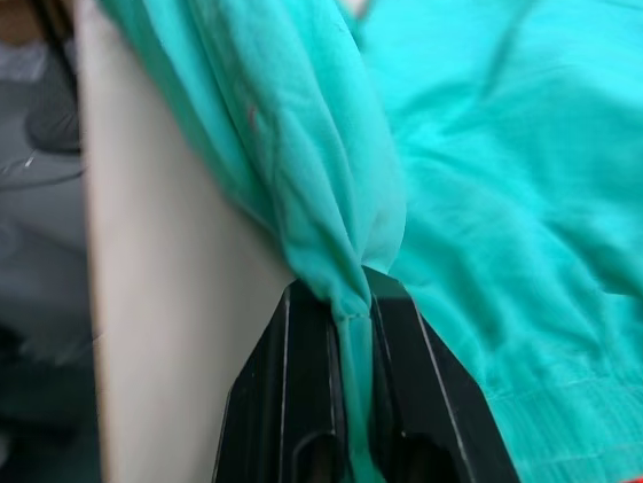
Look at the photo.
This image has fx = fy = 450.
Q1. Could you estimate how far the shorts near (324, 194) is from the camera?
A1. 7.5 centimeters

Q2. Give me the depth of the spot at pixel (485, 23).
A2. 25.1 centimeters

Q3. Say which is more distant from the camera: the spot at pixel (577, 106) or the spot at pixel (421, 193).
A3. the spot at pixel (577, 106)

